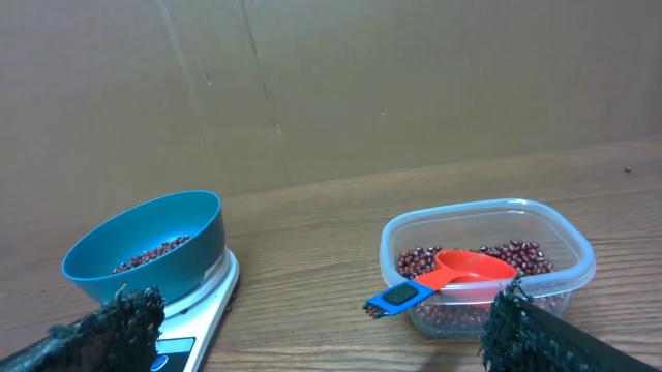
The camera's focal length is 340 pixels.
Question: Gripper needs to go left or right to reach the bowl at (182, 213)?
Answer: Left, that's it.

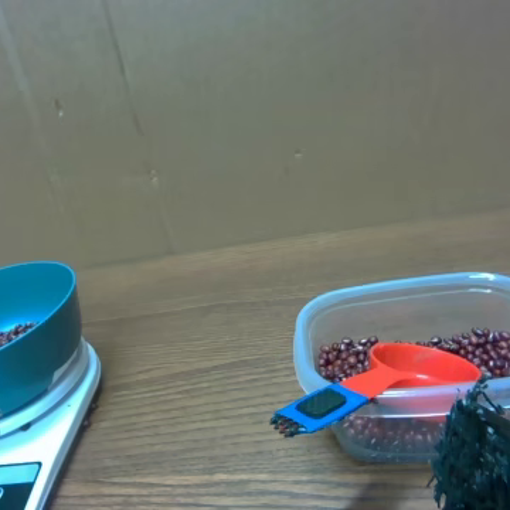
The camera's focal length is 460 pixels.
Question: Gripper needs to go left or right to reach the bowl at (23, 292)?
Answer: Left, that's it.

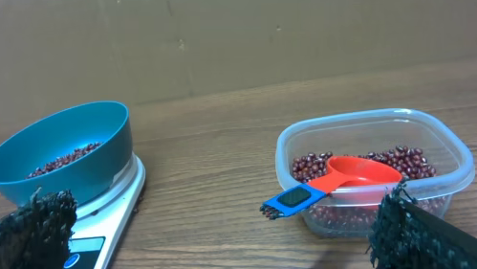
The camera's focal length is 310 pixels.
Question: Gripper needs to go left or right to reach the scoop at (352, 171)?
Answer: Right, that's it.

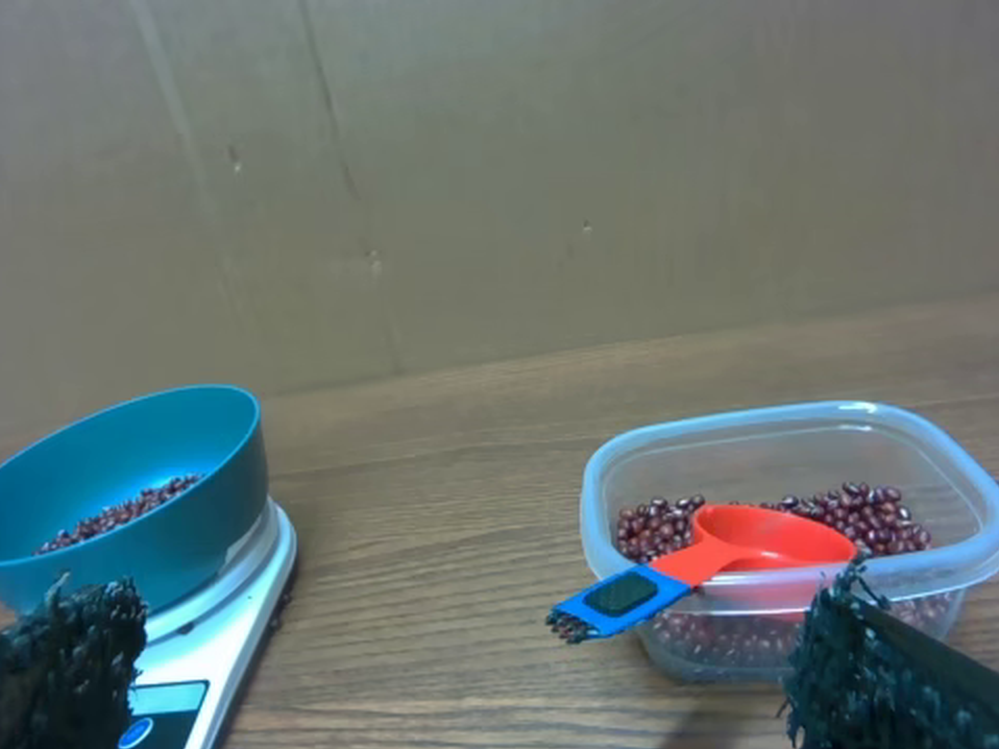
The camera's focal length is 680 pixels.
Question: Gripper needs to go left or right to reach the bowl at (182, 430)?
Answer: Left, that's it.

